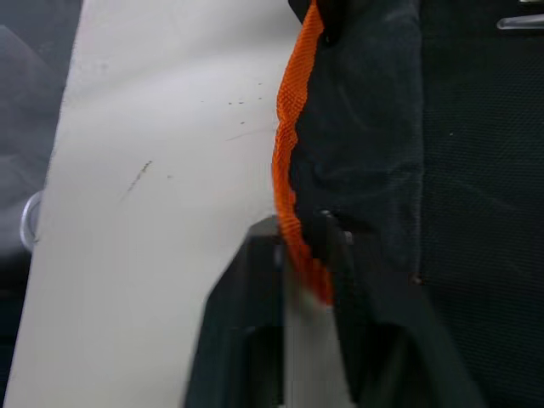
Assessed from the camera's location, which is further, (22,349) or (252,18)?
(252,18)

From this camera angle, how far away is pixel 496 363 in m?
0.077

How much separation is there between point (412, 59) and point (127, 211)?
0.117m

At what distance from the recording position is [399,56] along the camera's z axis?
12.1 centimetres

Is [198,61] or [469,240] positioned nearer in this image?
[469,240]

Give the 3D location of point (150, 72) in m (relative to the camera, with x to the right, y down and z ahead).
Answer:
(-0.059, -0.061, 0.159)

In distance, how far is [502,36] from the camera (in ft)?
0.375

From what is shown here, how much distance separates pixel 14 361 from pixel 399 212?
131mm

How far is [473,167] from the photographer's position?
0.097 metres

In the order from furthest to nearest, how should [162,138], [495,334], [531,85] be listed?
[162,138] → [531,85] → [495,334]

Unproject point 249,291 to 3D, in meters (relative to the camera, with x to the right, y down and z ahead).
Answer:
(-0.005, 0.018, 0.065)

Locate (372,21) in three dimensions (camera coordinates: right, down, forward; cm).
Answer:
(3.7, -6.9, 12.9)

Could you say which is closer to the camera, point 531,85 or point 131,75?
point 531,85

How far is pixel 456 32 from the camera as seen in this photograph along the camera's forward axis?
0.392 ft

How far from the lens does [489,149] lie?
9.9 cm

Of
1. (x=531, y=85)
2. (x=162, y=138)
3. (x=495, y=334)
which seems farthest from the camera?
(x=162, y=138)

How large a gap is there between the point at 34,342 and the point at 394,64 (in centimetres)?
15.5

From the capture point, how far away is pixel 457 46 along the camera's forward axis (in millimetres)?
117

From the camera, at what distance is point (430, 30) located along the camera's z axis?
0.122 metres

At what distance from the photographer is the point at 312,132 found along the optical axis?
0.116m

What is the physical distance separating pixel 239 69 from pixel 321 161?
0.209 feet

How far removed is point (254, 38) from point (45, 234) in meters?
0.119
